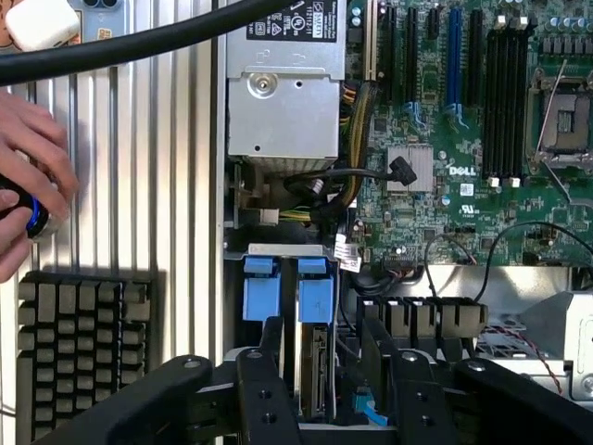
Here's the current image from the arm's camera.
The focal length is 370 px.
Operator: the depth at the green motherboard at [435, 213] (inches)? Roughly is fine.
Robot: Estimated at 14 in.
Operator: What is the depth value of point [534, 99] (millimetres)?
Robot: Somewhere near 354 mm.
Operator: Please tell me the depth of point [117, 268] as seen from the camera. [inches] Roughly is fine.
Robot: Looks like 15 in.
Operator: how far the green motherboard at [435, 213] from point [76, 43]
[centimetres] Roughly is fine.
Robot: roughly 39 cm
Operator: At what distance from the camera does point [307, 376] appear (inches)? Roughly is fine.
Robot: I'd estimate 9 in.
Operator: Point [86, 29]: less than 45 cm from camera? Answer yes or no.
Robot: yes
